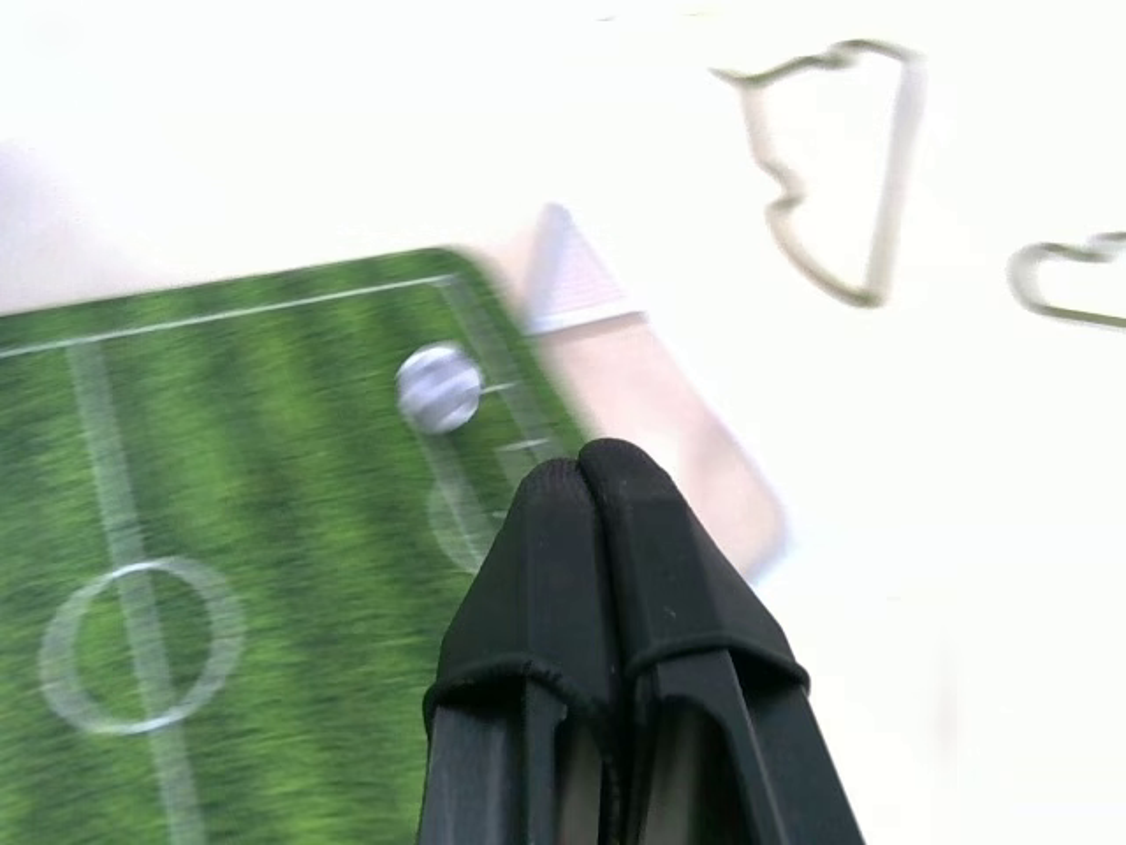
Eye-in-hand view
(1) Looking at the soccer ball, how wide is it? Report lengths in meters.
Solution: 0.025 m.
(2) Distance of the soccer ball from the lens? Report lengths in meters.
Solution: 0.193 m.
